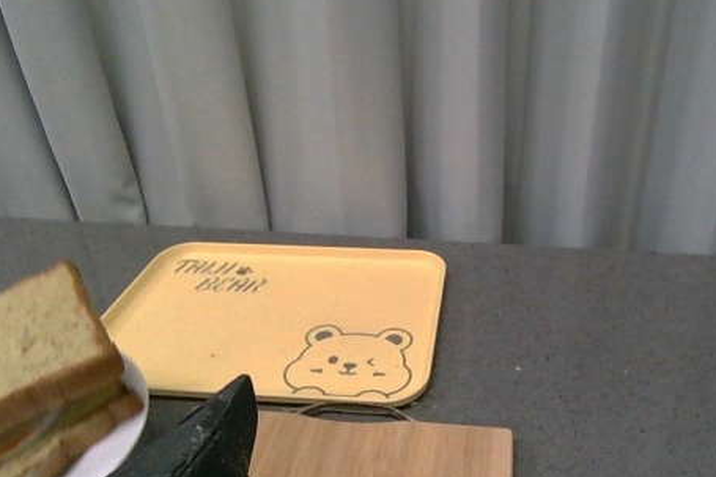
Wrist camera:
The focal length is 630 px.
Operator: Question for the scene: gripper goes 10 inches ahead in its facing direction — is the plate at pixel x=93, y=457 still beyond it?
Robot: no
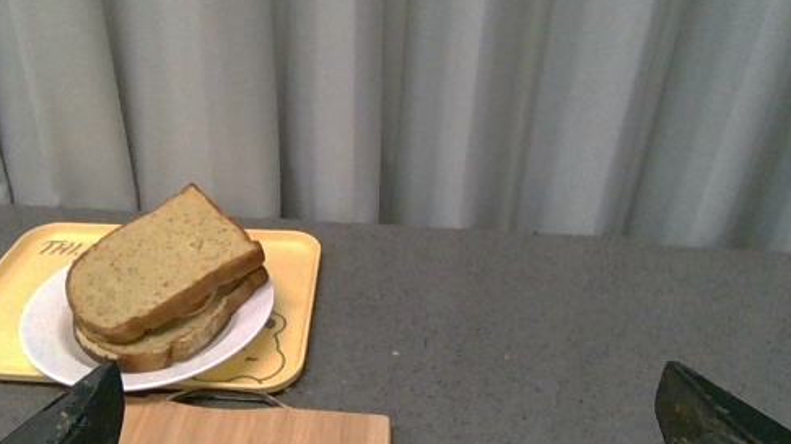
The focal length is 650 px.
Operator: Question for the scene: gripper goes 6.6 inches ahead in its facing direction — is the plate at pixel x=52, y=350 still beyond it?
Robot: yes
